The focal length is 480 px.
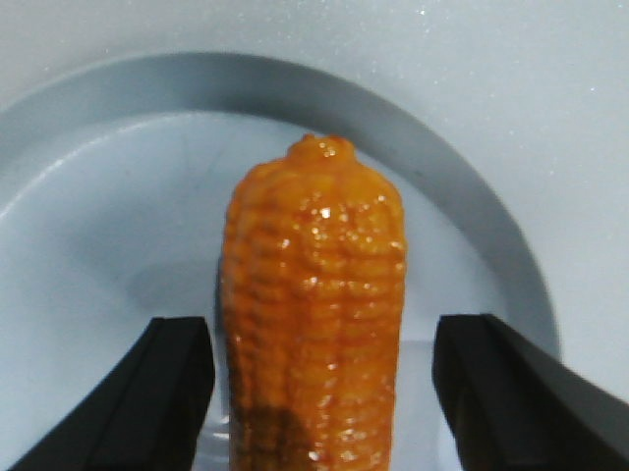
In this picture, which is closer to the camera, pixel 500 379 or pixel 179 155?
pixel 500 379

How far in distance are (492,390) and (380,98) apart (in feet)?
0.238

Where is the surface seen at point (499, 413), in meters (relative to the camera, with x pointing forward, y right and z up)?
(0.081, 0.031, -0.031)

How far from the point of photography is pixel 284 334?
0.103m

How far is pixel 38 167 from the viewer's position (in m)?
0.131

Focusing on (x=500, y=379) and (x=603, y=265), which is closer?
(x=500, y=379)

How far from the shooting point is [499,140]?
0.141 meters

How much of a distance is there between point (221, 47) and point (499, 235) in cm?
9.2

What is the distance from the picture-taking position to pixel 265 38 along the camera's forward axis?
0.133 metres

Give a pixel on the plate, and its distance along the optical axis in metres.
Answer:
(99, 246), 0.133 metres

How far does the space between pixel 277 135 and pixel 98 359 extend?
8.0 cm

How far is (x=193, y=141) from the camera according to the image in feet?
0.430

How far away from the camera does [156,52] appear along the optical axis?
0.120 metres

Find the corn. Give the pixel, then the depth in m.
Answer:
[314, 295], 0.100 m

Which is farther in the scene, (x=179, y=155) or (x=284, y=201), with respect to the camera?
(x=179, y=155)

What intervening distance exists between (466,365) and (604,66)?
0.341 ft

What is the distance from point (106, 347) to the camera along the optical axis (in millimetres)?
136

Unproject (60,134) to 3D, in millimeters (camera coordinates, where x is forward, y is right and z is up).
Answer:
(130, -67, 24)

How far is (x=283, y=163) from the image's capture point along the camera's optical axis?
111mm
